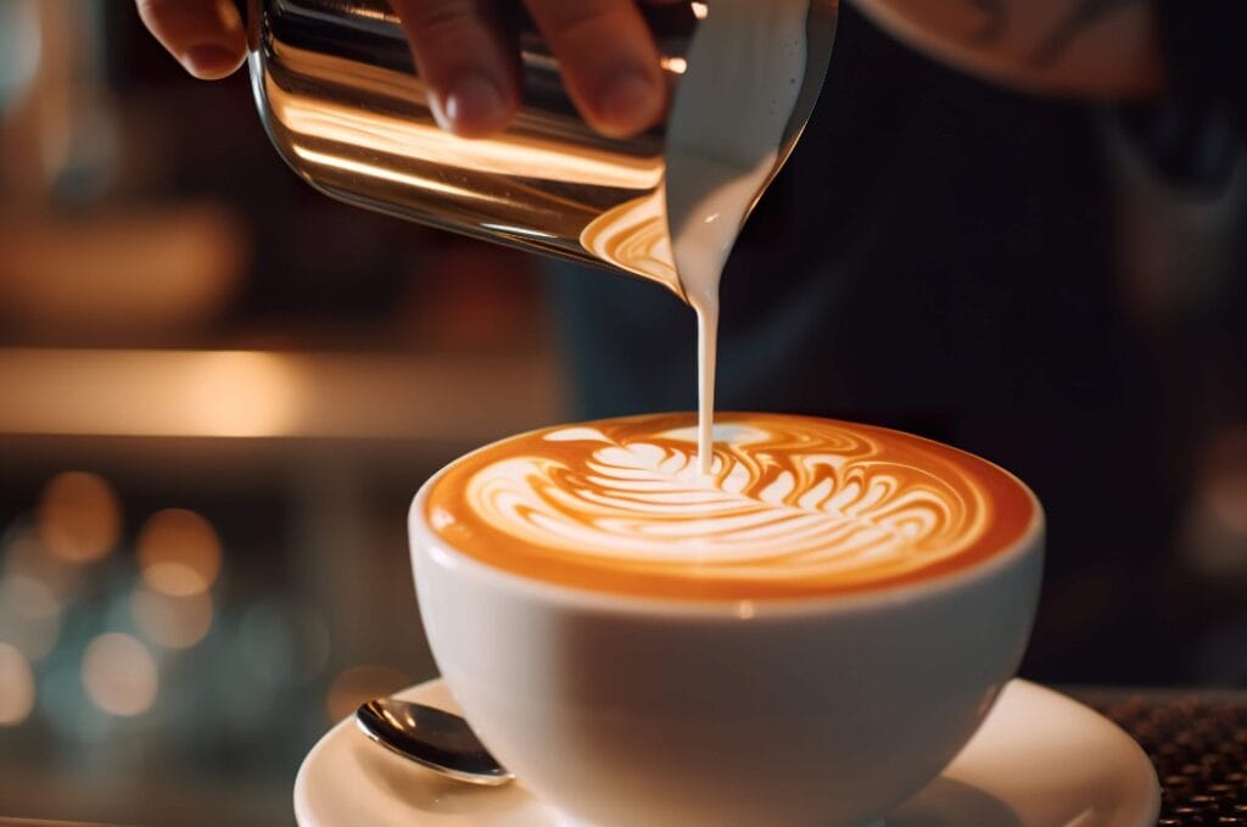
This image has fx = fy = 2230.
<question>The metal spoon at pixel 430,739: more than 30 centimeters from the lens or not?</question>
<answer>yes</answer>
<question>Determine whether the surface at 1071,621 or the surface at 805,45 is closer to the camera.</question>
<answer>the surface at 805,45</answer>
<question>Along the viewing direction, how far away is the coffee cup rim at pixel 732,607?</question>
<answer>approx. 34.6 centimeters</answer>
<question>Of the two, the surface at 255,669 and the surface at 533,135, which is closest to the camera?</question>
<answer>the surface at 533,135</answer>
